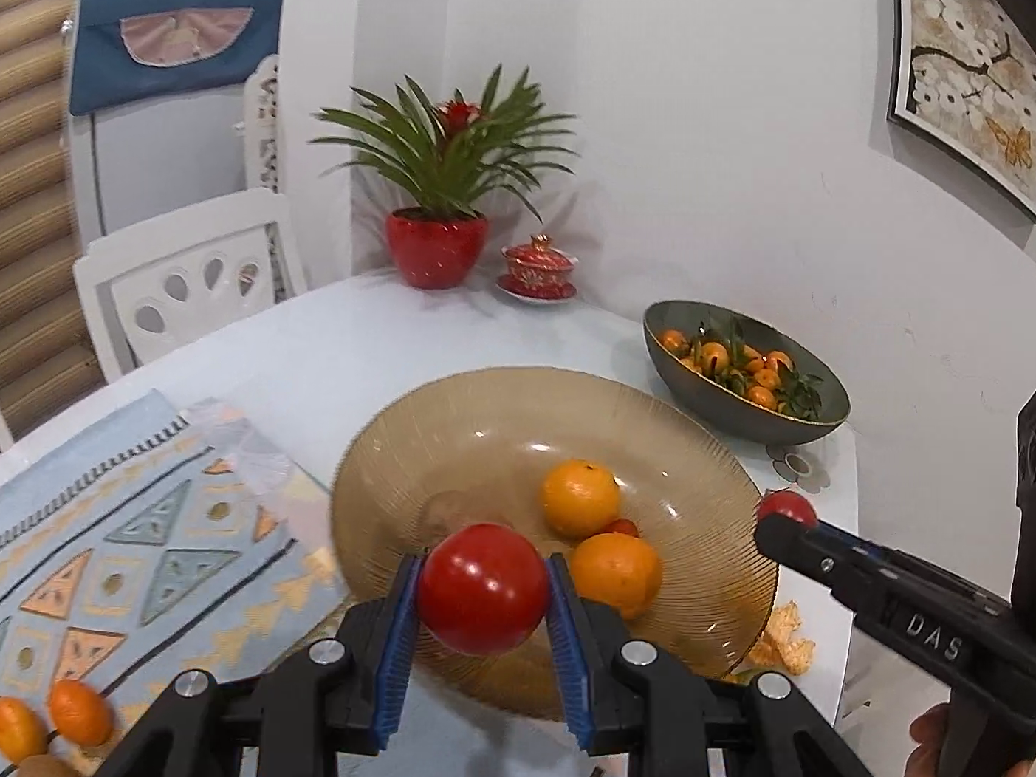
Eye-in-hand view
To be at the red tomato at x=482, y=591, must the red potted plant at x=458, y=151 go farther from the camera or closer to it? Closer
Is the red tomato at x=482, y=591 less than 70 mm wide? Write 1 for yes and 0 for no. 1
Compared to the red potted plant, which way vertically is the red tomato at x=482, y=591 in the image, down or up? Down
